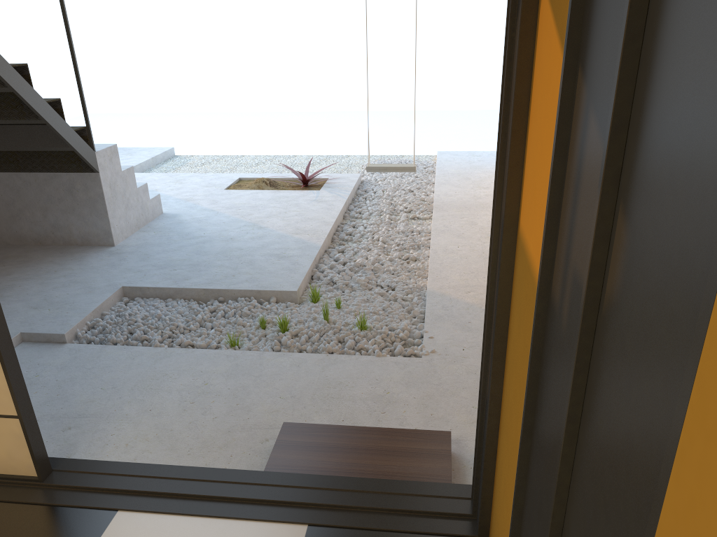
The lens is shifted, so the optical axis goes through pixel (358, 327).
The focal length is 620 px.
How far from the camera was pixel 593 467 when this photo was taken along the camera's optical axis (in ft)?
2.65

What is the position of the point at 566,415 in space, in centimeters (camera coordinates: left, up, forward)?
(-30, -13, 89)

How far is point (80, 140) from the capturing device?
437 centimetres

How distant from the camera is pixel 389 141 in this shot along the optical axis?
12945 mm

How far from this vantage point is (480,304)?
152 inches

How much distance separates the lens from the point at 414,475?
2.29 metres

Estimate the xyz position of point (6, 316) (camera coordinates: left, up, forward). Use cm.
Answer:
(213, 6, 375)

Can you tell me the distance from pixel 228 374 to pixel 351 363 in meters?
0.64

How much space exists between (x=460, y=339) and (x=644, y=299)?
112 inches

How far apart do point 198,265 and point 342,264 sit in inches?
41.4

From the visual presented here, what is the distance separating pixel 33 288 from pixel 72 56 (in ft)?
5.35

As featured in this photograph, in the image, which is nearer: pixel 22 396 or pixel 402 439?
pixel 22 396

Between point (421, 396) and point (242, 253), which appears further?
point (242, 253)

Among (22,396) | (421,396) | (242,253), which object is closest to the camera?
(22,396)

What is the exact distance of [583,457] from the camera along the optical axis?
86 cm

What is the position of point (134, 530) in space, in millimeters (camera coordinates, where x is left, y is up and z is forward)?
(737, -671, 2035)

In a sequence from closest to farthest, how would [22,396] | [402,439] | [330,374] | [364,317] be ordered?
[22,396] → [402,439] → [330,374] → [364,317]

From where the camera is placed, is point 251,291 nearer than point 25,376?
No

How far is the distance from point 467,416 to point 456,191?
4.04 m

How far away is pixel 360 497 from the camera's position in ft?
6.97

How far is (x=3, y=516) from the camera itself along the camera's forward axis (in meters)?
2.11

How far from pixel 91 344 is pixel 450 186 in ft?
13.9

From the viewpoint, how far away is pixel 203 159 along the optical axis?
8507mm
